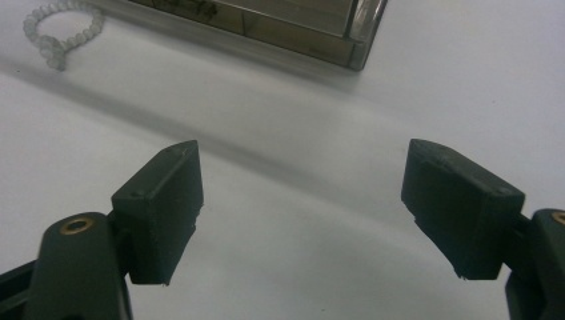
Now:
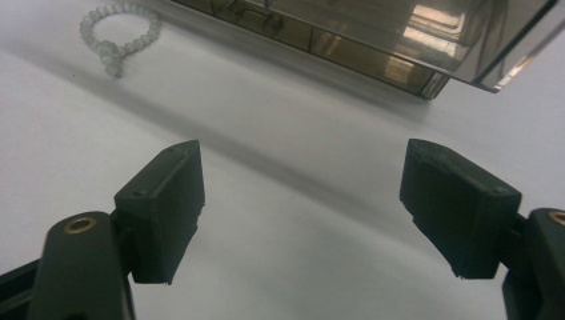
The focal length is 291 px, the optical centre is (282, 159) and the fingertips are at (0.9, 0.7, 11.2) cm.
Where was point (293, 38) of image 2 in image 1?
[227, 22]
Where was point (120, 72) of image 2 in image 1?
[63, 65]
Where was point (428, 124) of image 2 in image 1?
[359, 94]
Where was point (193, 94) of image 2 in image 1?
[135, 81]
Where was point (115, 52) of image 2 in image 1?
[56, 46]
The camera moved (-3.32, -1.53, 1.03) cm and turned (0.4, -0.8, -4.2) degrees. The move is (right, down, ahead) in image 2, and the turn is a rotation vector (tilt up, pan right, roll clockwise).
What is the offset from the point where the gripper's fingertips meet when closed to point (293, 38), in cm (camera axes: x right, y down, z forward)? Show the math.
Same point in image 1: (227, 22)
Lens distortion: small
With the camera's turn undone = (227, 22) rotated by (-0.4, 0.8, 4.2) degrees = (241, 21)
Shift in x = 241 - 293 = -52 px
Pixels from centre = 241 - 282 = -41 px
Depth = (focal length * move right - pixels from centre * move ahead) / shift = (291 * (-3.32) - (-41) * 1.03) / (-52) = (-966.12 - (-42.23)) / (-52) = -923.89 / (-52) = 17.8 cm
Right of the camera = (x - centre x) * depth / focal length = (293 - 282) * 17.8 / 291 = 0.7 cm
Down from the camera = (y - centre y) * depth / focal length = (38 - 159) * 17.8 / 291 = -7.4 cm
Offset = (right, down, depth) - fingertips = (0.7, -7.4, 17.8) - (0.9, 0.7, 11.2) = (-0.2, -8.1, 6.6) cm
Is that point where the fingertips would close? no
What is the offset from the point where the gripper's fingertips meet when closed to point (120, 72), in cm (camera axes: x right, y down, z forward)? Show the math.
Same point in image 1: (63, 65)
Lens distortion: small
With the camera's turn undone = (63, 65) rotated by (-0.4, 0.8, 4.2) degrees = (77, 53)
Shift in x = 77 - 120 = -43 px
Pixels from centre = 77 - 282 = -205 px
Depth = (focal length * move right - pixels from centre * move ahead) / shift = (291 * (-3.32) - (-205) * 1.03) / (-43) = (-966.12 - (-211.15)) / (-43) = -754.97 / (-43) = 17.6 cm
Right of the camera = (x - centre x) * depth / focal length = (120 - 282) * 17.6 / 291 = -9.8 cm
Down from the camera = (y - centre y) * depth / focal length = (72 - 159) * 17.6 / 291 = -5.3 cm
Offset = (right, down, depth) - fingertips = (-9.8, -5.3, 17.6) - (0.9, 0.7, 11.2) = (-10.7, -6.0, 6.4) cm
Is that point where the fingertips would close? no
